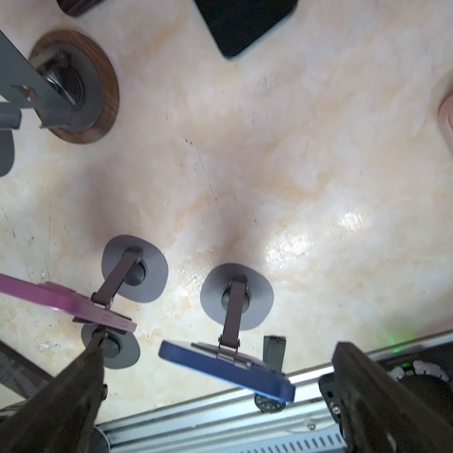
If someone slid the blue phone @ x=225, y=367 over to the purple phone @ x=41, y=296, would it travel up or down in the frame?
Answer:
up
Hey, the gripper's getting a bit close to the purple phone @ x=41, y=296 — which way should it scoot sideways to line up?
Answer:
left
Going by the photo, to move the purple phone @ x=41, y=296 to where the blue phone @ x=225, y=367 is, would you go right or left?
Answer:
right
